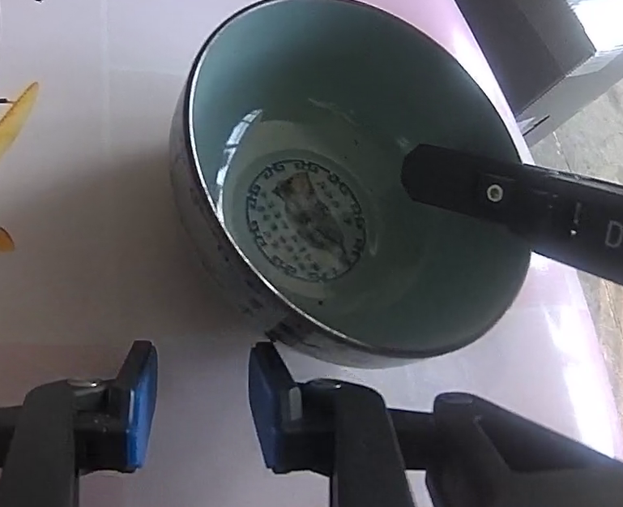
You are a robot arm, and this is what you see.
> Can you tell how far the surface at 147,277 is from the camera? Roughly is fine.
18 centimetres
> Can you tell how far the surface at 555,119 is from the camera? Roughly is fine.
83 centimetres
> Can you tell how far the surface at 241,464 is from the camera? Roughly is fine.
18 centimetres
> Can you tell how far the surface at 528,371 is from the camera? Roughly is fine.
24 centimetres
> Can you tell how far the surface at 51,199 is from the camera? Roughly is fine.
18 centimetres
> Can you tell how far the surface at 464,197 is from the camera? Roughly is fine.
18 centimetres
